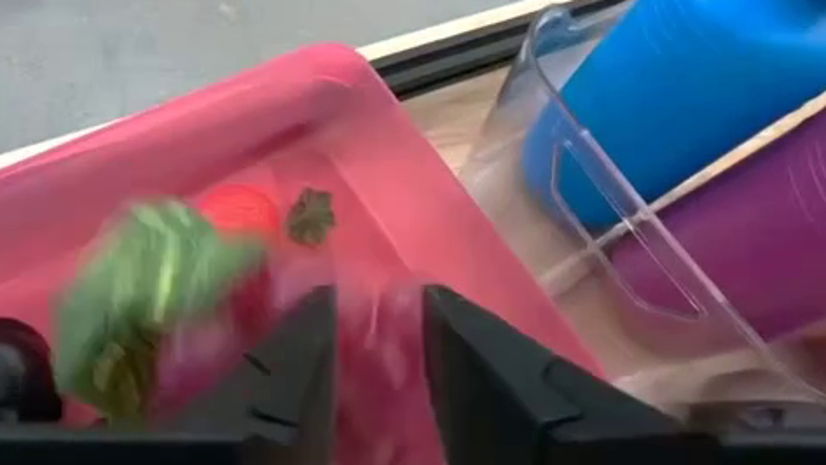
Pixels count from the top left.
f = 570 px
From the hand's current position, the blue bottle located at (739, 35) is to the right.
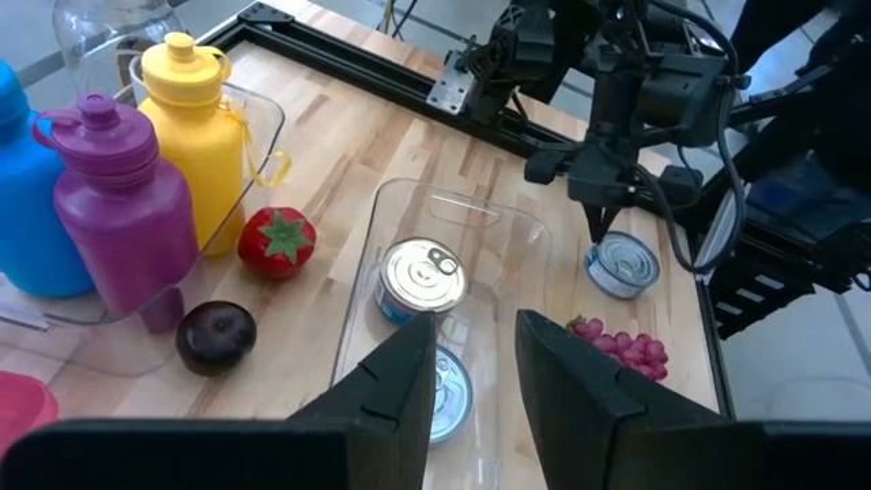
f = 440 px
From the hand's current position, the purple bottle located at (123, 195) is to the left.
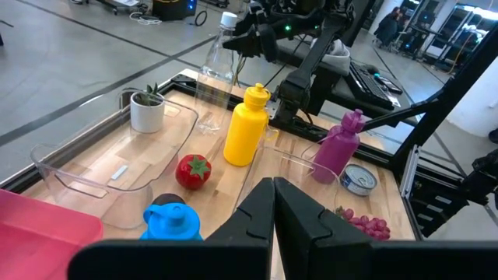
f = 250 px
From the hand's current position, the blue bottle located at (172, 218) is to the left.
